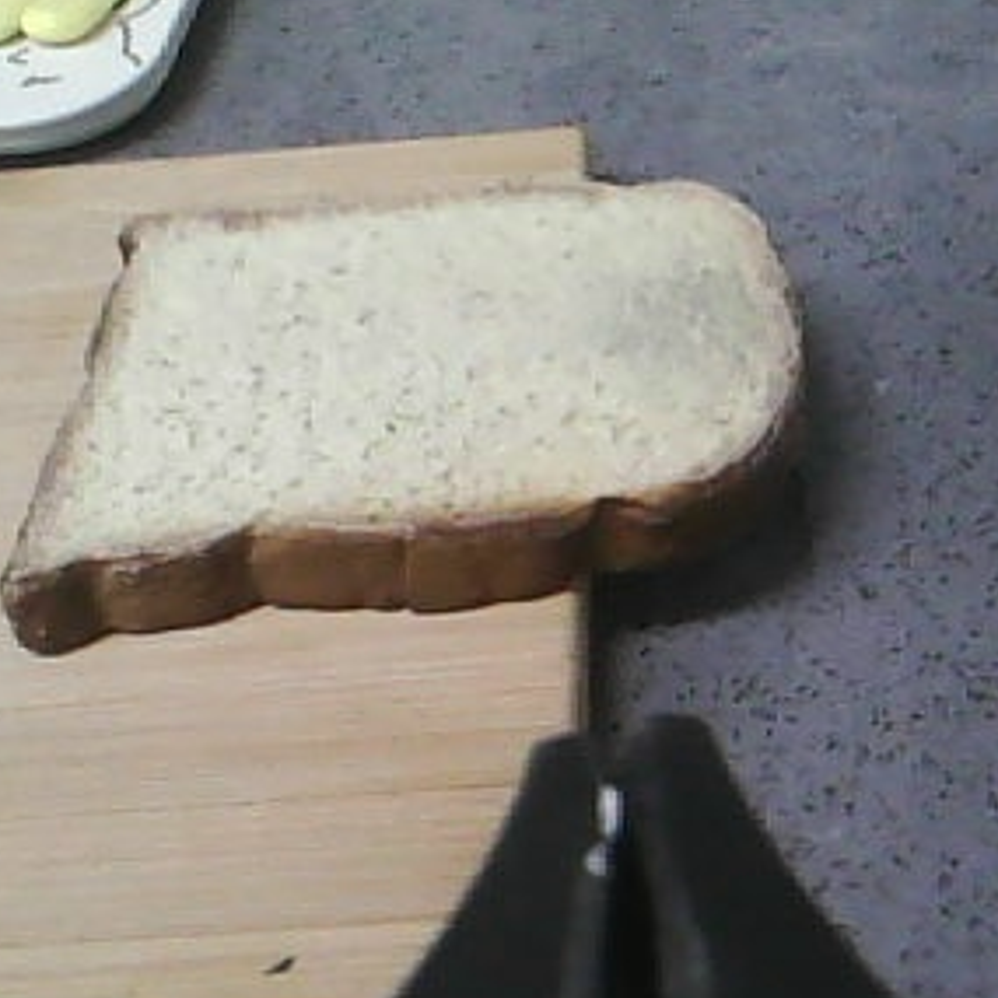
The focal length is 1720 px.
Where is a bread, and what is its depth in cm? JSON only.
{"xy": [456, 400], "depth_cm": 31.2}
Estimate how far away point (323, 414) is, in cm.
31.4
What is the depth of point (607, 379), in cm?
31.2
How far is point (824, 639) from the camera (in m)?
0.30
